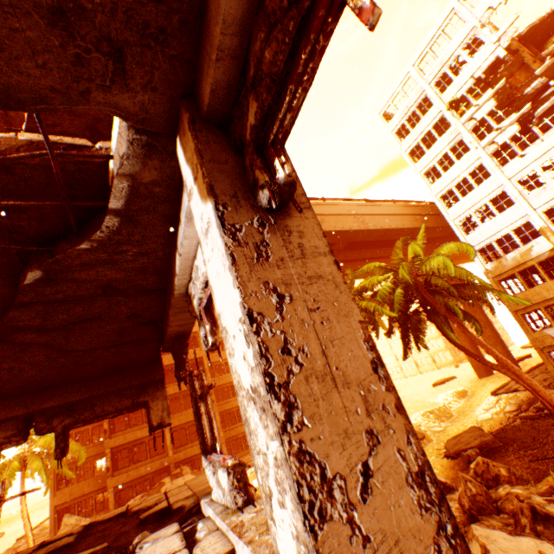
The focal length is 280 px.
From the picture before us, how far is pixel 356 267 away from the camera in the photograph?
33750mm

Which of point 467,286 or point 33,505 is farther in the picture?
point 33,505

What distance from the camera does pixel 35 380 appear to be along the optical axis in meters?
4.65

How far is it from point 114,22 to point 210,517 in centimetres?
393

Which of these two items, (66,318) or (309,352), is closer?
(309,352)

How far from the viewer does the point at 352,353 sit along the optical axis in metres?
1.23

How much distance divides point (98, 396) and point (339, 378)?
5959 millimetres

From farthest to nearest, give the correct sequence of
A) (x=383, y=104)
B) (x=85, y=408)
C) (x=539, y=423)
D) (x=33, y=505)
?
(x=33, y=505) → (x=383, y=104) → (x=539, y=423) → (x=85, y=408)

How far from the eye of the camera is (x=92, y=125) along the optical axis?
14.6ft

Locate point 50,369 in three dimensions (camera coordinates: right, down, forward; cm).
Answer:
(-372, 152, 455)

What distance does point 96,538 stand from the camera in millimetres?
3494

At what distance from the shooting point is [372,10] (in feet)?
2.67

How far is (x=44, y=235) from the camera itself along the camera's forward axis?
108 inches

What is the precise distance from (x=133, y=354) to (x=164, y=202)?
386 cm

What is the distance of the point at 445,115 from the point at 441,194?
22.6 feet

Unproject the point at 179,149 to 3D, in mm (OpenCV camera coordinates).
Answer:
(-661, -866, 1879)

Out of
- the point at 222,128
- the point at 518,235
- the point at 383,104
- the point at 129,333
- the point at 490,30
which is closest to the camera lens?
the point at 222,128

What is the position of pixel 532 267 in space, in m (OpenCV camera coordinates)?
(24.76, -0.96, 26.81)

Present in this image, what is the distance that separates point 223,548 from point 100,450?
3506 centimetres

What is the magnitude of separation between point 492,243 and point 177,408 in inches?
1707

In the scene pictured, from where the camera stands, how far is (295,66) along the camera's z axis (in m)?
1.11

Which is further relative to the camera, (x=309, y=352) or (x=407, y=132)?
(x=407, y=132)

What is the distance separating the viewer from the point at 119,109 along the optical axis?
5.45ft
